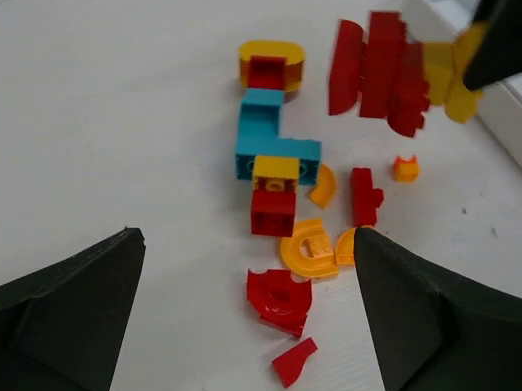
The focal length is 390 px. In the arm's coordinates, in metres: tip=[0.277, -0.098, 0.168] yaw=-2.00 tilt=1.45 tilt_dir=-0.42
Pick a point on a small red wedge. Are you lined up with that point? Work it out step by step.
Small red wedge: at (293, 361)
Going straight down, the gripper lands at: (264, 328)
Error right in the picture ~ 0.019 m
Error up in the picture ~ -0.023 m
Picture right, in the arm's axes = (cos(yaw), sin(yaw)) = (cos(-2.00), sin(-2.00)) = (-0.416, -0.909)
Picture up, in the arm's axes = (-sin(yaw), cos(yaw)) = (0.909, -0.416)
Move = error right * picture right + error up * picture up = 0.019 * (-0.416, -0.909) + (-0.023) * (0.909, -0.416) = (-0.029, -0.008) m
Goal = tip + move = (0.277, -0.098) + (-0.029, -0.008) = (0.248, -0.106) m
Distance to move = sqrt((-0.029)**2 + (-0.008)**2) = 0.030 m
Lined up (within 0.02 m)? 0.030 >= 0.02, so no
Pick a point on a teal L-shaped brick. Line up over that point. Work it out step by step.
Teal L-shaped brick: at (263, 143)
Going straight down, the gripper lands at: (264, 328)
Error right in the picture ~ 0.003 m
Error up in the picture ~ 0.119 m
Picture right, in the arm's axes = (cos(yaw), sin(yaw)) = (cos(-2.00), sin(-2.00)) = (-0.416, -0.909)
Picture up, in the arm's axes = (-sin(yaw), cos(yaw)) = (0.909, -0.416)
Move = error right * picture right + error up * picture up = 0.003 * (-0.416, -0.909) + 0.119 * (0.909, -0.416) = (0.107, -0.052) m
Goal = tip + move = (0.277, -0.098) + (0.107, -0.052) = (0.384, -0.150) m
Distance to move = sqrt(0.107**2 + (-0.052)**2) = 0.119 m
Lined up to begin with (within 0.02 m)? 0.119 >= 0.02, so no
